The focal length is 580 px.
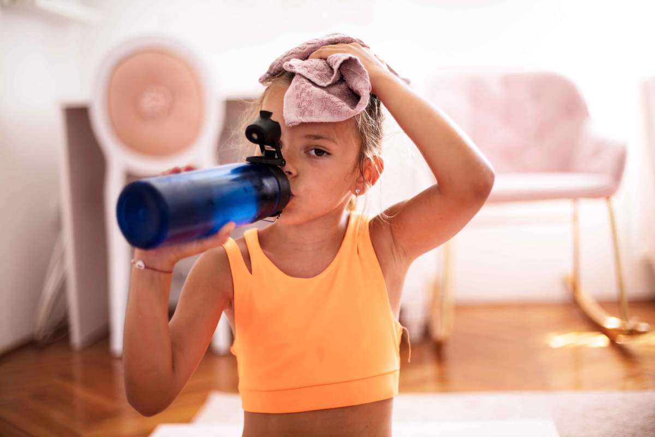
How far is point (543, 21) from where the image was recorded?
83.1 inches

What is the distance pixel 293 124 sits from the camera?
0.65 metres

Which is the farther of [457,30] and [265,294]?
[457,30]

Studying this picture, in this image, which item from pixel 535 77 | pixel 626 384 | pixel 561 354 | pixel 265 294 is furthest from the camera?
pixel 535 77

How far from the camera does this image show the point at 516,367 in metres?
1.50

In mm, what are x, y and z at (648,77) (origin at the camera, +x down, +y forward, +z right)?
(-397, 1647, 905)

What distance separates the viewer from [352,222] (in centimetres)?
80

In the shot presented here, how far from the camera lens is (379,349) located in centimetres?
75

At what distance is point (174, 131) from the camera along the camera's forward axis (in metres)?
1.57

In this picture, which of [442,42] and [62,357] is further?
[442,42]

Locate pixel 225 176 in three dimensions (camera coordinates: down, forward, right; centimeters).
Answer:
(-4, 55, -10)

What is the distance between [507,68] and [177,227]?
178 cm

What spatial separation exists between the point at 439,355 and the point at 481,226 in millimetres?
621

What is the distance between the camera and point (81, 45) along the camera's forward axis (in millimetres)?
2281

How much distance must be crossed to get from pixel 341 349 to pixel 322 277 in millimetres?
93

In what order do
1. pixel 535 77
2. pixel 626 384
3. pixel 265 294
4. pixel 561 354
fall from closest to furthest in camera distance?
pixel 265 294 → pixel 626 384 → pixel 561 354 → pixel 535 77

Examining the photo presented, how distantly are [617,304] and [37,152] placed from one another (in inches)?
79.9

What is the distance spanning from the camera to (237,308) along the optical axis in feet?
2.40

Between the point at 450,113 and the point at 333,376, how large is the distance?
1.37 m

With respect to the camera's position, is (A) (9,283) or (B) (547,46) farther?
(B) (547,46)

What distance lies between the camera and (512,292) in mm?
2137

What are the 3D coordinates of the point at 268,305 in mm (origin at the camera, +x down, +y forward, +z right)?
(108, 729, -74)

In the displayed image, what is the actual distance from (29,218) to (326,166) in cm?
152
